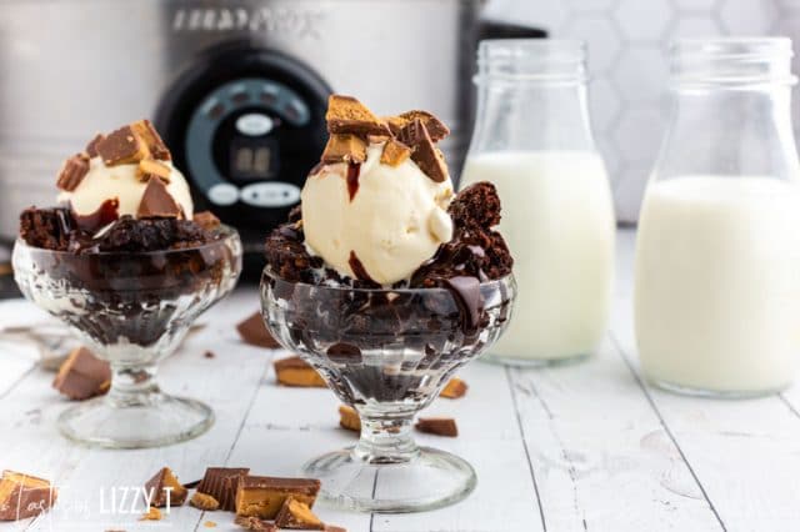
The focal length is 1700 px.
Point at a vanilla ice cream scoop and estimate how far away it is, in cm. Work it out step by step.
Pixel: (375, 216)
Endpoints: (303, 212), (451, 221)
Apparent span = √((451 - 303)² + (221 - 212)²) = 148 px
Actual span ≈ 5.3 cm
Distance = focal length · actual span / apparent span = 1700 · 5.3 / 148 = 60.9 cm
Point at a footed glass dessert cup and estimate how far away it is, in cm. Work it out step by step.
Pixel: (389, 379)
Endpoints: (379, 291), (401, 511)
Apparent span = √((401 - 379)² + (511 - 291)²) = 221 px
Actual span ≈ 7.9 cm
Distance = focal length · actual span / apparent span = 1700 · 7.9 / 221 = 60.8 cm
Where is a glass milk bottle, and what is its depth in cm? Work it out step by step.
Pixel: (545, 195)
Endpoints: (525, 40), (565, 360)
Apparent span = √((565 - 525)² + (360 - 40)²) = 322 px
Actual span ≈ 15.2 cm
Distance = focal length · actual span / apparent span = 1700 · 15.2 / 322 = 80.2 cm
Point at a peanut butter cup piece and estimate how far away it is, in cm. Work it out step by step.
Pixel: (273, 495)
Endpoints: (236, 501), (319, 487)
Apparent span = √((319 - 236)² + (501 - 487)²) = 84 px
Actual span ≈ 3.0 cm
Distance = focal length · actual span / apparent span = 1700 · 3.0 / 84 = 60.7 cm
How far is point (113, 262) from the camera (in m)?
0.669
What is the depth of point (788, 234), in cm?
74.0
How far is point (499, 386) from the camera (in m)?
0.768
